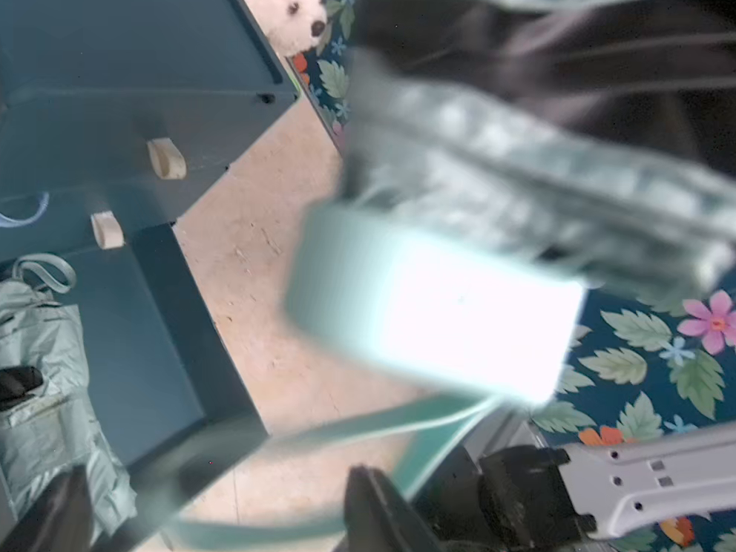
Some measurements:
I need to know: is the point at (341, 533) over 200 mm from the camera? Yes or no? yes
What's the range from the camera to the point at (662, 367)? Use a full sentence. In camera coordinates, the point at (662, 367) has a depth of 847 mm.
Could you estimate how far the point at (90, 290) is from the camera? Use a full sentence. The point at (90, 290) has a depth from the camera of 368 mm.
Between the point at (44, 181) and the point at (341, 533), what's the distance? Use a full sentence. The Euclidean distance from the point at (44, 181) to the point at (341, 533) measures 397 mm.
